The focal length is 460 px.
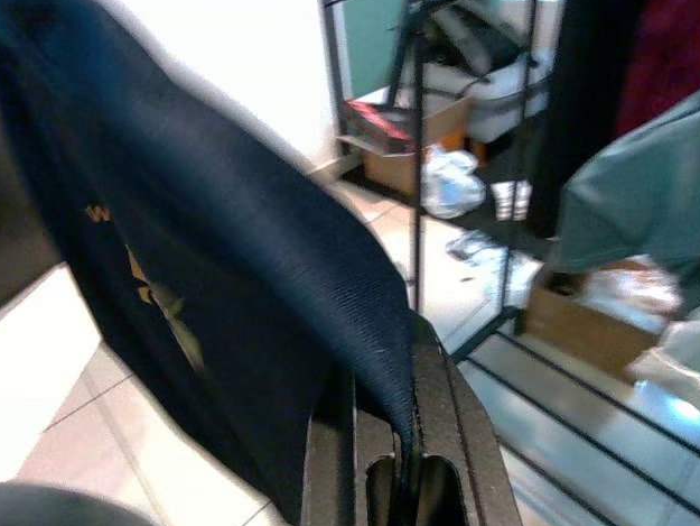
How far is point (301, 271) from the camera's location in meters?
0.078

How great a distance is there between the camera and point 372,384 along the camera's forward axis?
0.242ft

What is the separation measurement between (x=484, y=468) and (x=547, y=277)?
110.9 cm

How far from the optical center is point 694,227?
1.165ft

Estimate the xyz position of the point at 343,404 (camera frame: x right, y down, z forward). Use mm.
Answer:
(-1, 22, 71)

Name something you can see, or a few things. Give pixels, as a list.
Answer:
- navy cloth [212,239]

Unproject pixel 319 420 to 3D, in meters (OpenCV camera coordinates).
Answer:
(-0.005, 0.025, 0.071)

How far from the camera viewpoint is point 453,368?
80 millimetres

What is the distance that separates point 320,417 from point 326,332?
0.014 m

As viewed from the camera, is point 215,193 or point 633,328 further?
point 633,328

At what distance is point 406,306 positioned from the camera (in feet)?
0.281

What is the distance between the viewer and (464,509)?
6.2 centimetres

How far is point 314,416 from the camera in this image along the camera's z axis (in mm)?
71

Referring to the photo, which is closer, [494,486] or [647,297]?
[494,486]

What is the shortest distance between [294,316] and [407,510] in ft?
0.117

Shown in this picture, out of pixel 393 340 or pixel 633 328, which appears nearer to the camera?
pixel 393 340

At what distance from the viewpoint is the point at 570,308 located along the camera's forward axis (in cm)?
100.8
